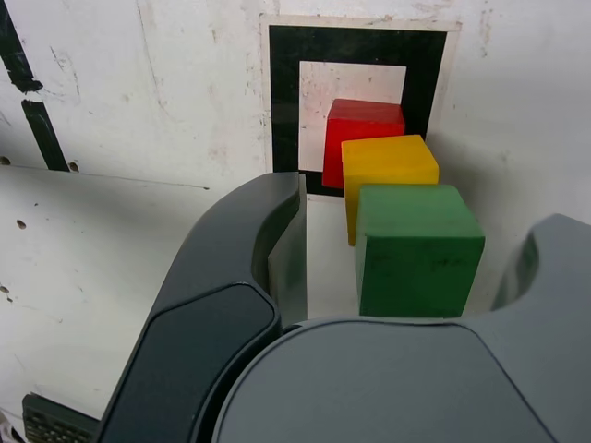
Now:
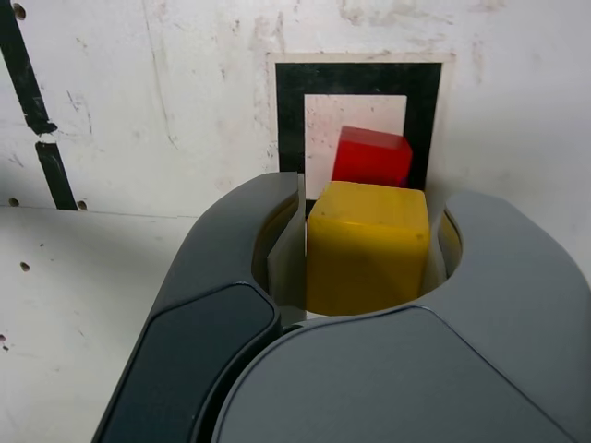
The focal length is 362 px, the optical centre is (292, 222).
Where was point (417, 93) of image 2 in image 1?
[418, 64]
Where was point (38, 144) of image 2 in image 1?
[24, 102]
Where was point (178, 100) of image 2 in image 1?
[167, 61]
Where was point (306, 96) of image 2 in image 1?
[301, 63]
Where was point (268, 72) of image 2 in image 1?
[261, 35]
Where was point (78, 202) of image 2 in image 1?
[69, 163]
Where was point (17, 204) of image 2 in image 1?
[8, 163]
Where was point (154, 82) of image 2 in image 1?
[141, 41]
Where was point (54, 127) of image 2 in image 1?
[40, 85]
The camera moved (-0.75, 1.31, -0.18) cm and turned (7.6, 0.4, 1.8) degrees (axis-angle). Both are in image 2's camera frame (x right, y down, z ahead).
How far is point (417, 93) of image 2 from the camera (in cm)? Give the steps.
Same point in image 1: (418, 64)
Lens distortion: small
Without the rotation = (418, 64) rotated by (-7.6, -0.4, -1.8) degrees = (405, 115)
Parallax in y = 115 − 93 = 22 px
Pixels from centre = 115 − 222 = -107 px
Depth = (focal length × move down − pixels from centre × move ahead) / parallax = (362 × 1.31 − (-107) × (-0.18)) / 22 = (474.22 − 19.26) / 22 = 454.96 / 22 = 20.7 cm
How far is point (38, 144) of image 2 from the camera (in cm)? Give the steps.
Same point in image 1: (24, 102)
Lens distortion: small
Without the rotation = (24, 102) rotated by (-7.6, -0.4, -1.8) degrees = (26, 161)
Parallax in y = 161 − 144 = 17 px
Pixels from centre = 161 − 222 = -61 px
Depth = (focal length × move down − pixels from centre × move ahead) / parallax = (362 × 1.31 − (-61) × (-0.18)) / 17 = (474.22 − 10.98) / 17 = 463.24 / 17 = 27.2 cm
